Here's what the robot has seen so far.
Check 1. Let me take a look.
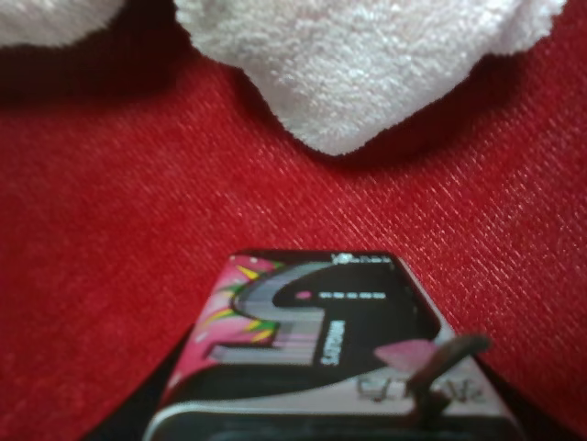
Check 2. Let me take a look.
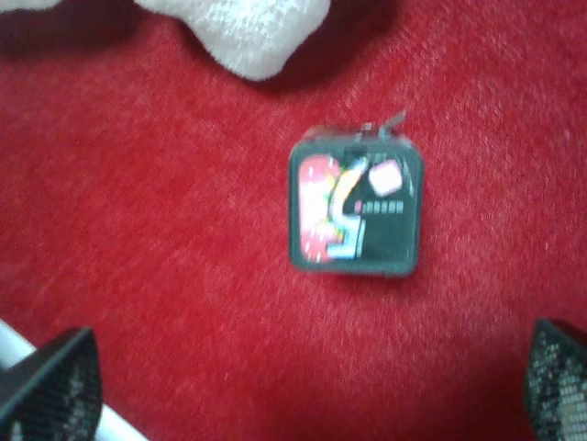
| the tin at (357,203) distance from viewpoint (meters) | 0.177 |
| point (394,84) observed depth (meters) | 0.238 |
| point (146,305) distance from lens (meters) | 0.276 |
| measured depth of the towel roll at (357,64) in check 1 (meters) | 0.125 |
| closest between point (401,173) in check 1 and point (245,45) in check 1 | point (245,45) in check 1 |
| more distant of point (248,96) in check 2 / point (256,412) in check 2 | point (256,412) in check 2 |
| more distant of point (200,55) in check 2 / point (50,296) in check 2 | point (50,296) in check 2 |
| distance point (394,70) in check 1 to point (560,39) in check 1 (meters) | 0.082 |
